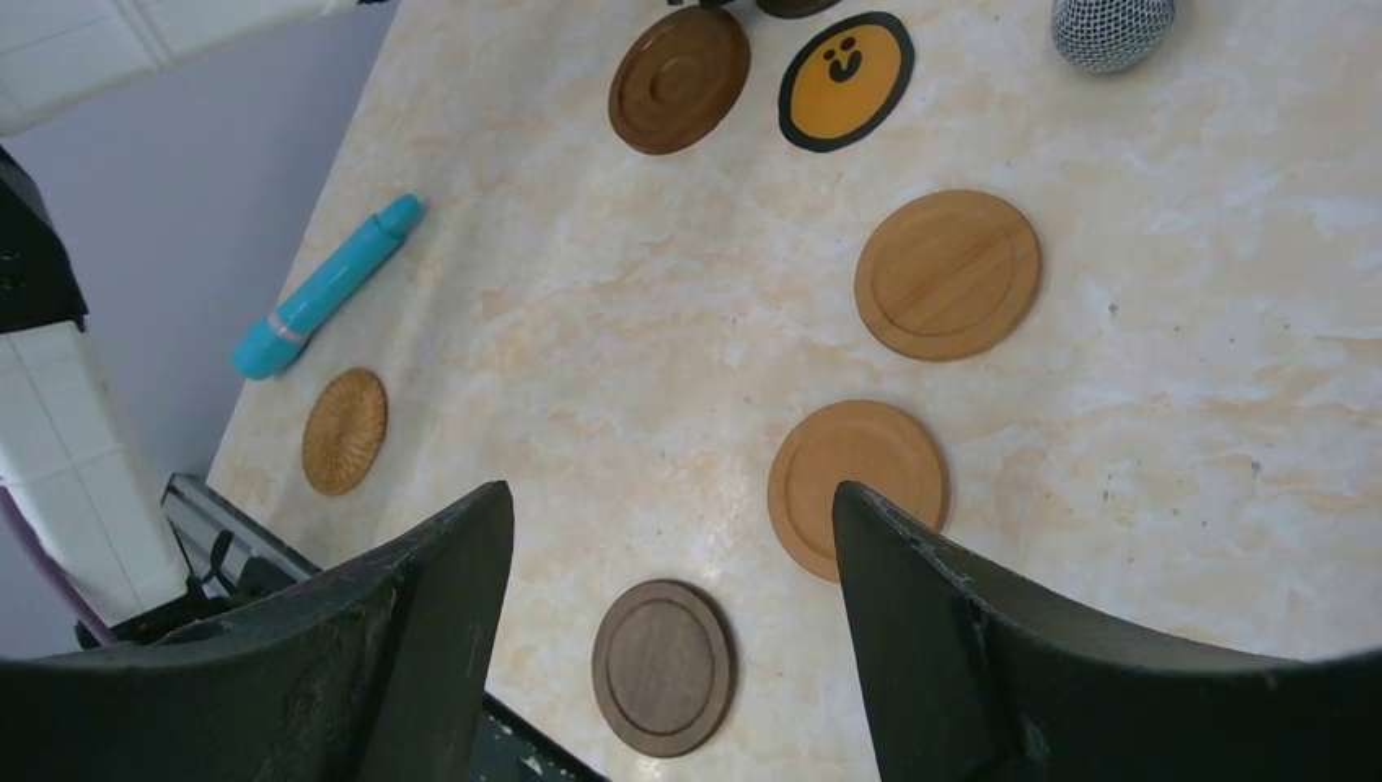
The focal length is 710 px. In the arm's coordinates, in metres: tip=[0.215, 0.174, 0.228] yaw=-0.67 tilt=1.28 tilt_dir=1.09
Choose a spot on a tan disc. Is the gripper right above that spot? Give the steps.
Tan disc: pixel (947, 277)
Going straight down, the gripper lands at: (923, 584)
Error right in the image ~ 0.031 m
Error up in the image ~ 0.146 m
Image right, in the arm's axes = (cos(yaw), sin(yaw)) = (cos(-0.67), sin(-0.67)) = (0.784, -0.621)
Image up, in the arm's axes = (-sin(yaw), cos(yaw)) = (0.621, 0.784)
Move = error right * image right + error up * image up = 0.031 * (0.784, -0.621) + 0.146 * (0.621, 0.784) = (0.115, 0.095) m
New position = tip + move = (0.215, 0.174) + (0.115, 0.095) = (0.330, 0.269) m
Distance to move = sqrt(0.115**2 + 0.095**2) = 0.149 m
Lined up (within 0.02 m)? 0.149 >= 0.02, so no
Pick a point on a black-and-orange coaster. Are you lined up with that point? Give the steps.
Black-and-orange coaster: pixel (846, 77)
Going straight down, the gripper lands at: (923, 584)
Error right in the image ~ -0.008 m
Error up in the image ~ 0.292 m
Image right, in the arm's axes = (cos(yaw), sin(yaw)) = (cos(-0.67), sin(-0.67)) = (0.784, -0.621)
Image up, in the arm's axes = (-sin(yaw), cos(yaw)) = (0.621, 0.784)
Move = error right * image right + error up * image up = -0.008 * (0.784, -0.621) + 0.292 * (0.621, 0.784) = (0.175, 0.234) m
New position = tip + move = (0.215, 0.174) + (0.175, 0.234) = (0.390, 0.408) m
Distance to move = sqrt(0.175**2 + 0.234**2) = 0.292 m
Lined up (within 0.02 m)? 0.292 >= 0.02, so no
